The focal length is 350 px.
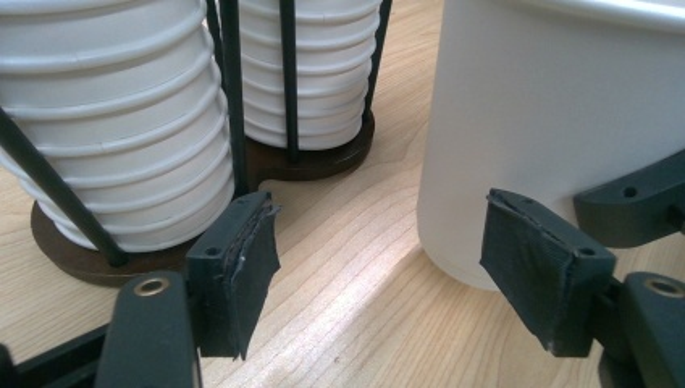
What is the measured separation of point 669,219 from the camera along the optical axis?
3.52 inches

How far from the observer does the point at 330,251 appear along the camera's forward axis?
0.187m

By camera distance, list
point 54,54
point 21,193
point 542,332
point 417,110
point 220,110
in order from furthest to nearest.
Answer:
1. point 417,110
2. point 21,193
3. point 220,110
4. point 54,54
5. point 542,332

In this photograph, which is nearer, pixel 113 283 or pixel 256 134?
pixel 113 283

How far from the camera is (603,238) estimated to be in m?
0.099

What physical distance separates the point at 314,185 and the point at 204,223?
0.073m

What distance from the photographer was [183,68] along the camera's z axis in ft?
0.403

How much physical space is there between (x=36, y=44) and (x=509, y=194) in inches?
5.22

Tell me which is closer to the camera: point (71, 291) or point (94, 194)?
point (94, 194)

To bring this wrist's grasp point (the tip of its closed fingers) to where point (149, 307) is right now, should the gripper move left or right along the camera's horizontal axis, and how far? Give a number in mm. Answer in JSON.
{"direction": "left", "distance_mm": 43}

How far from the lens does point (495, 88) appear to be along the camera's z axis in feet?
0.340

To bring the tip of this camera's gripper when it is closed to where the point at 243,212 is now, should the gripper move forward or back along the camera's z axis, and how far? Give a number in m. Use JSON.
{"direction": "back", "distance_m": 0.026}

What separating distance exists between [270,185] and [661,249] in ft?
0.794

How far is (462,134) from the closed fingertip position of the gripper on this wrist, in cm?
4.3

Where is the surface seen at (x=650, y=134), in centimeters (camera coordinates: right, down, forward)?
(7.8, -1.5, 8.8)

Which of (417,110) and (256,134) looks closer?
(256,134)

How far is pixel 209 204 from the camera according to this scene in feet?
0.541

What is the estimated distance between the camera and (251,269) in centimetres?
8.2

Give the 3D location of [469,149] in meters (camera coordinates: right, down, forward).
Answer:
(0.043, -0.015, 0.120)

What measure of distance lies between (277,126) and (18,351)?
14.9cm

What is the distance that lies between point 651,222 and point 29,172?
184mm

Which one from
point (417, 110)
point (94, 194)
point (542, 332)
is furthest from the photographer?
point (417, 110)

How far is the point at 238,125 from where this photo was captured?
159 millimetres

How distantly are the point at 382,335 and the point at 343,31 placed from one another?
0.145 m

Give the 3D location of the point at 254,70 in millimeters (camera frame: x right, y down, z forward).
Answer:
(-45, -64, 179)

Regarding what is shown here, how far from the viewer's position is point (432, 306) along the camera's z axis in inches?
6.78

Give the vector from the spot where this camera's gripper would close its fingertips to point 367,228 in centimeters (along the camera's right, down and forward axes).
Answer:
(0.5, 1.2, 8.7)
